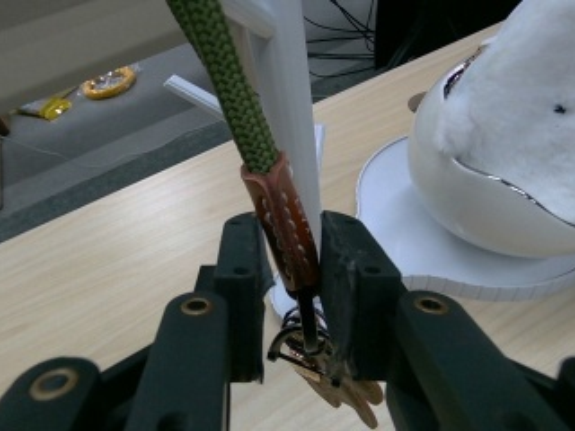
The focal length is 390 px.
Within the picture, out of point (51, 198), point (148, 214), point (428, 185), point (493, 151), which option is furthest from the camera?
point (51, 198)

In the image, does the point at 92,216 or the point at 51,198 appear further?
the point at 51,198

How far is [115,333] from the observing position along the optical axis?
0.27m

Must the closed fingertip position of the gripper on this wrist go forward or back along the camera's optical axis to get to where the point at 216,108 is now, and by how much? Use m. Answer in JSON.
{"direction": "forward", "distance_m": 0.047}

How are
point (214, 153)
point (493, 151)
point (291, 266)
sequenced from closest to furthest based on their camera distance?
point (291, 266)
point (493, 151)
point (214, 153)

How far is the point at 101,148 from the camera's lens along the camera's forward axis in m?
1.64

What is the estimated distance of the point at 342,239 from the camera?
8.8 centimetres

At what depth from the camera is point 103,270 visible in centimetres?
31.1

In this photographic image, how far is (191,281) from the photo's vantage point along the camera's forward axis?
0.964 ft

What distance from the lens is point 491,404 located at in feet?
0.16

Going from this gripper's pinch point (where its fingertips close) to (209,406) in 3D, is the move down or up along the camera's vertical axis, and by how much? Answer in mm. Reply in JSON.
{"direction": "down", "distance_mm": 17}

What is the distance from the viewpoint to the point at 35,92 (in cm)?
129.4

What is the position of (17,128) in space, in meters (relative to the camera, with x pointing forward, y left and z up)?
(1.852, 1.359, 0.439)

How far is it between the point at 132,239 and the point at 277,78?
243 mm

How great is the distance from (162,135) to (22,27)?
619 millimetres

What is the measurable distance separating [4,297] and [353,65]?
1.81 metres

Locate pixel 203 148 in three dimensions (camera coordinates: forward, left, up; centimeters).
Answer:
(155.1, 33.8, 27.1)

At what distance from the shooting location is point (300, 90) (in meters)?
0.15

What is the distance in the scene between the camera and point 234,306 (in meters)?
0.07

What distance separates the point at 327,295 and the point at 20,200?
5.695 feet

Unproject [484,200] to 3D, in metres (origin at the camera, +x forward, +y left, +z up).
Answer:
(0.211, -0.102, 0.008)

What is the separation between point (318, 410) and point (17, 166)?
1.88 m

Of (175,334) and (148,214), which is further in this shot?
(148,214)

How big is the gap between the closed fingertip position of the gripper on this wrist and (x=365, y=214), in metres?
0.20

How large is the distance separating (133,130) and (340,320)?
181.1 centimetres

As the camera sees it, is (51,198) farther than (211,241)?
Yes

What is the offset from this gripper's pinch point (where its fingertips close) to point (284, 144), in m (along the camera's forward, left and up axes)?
(0.046, 0.002, 0.037)
